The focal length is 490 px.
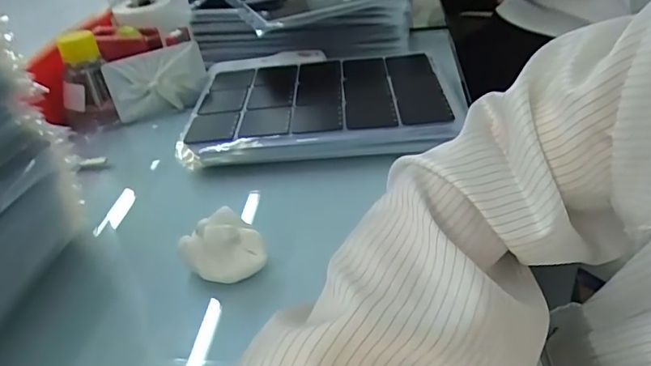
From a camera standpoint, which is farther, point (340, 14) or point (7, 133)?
point (340, 14)

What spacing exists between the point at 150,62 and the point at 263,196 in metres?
0.238

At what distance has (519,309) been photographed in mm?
275

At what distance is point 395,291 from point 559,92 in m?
0.150

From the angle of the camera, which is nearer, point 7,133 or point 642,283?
point 642,283

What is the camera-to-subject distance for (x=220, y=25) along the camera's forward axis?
0.687 metres

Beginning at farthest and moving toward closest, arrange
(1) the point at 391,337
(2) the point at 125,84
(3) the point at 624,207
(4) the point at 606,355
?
(2) the point at 125,84, (4) the point at 606,355, (3) the point at 624,207, (1) the point at 391,337

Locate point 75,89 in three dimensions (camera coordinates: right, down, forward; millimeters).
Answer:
(-290, -109, 573)

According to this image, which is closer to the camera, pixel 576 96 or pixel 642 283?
pixel 576 96

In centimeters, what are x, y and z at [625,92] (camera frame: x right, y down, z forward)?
(15.6, -4.7, 25.7)

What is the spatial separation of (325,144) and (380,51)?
264mm

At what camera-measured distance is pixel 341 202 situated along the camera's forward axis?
50.1cm

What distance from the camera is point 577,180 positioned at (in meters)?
0.287

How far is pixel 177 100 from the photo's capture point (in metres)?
0.611

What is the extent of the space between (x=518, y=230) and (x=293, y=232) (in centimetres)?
27.3

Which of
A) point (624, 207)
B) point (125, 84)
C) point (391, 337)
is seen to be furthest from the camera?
point (125, 84)

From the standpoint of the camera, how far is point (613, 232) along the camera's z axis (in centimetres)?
33.8

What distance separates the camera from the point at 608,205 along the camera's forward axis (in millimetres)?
297

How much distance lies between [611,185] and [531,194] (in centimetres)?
4.3

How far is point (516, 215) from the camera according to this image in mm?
298

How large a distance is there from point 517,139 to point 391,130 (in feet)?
0.539

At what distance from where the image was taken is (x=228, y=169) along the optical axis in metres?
0.478

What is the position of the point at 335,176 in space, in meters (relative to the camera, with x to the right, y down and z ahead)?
(0.010, -0.006, 0.480)
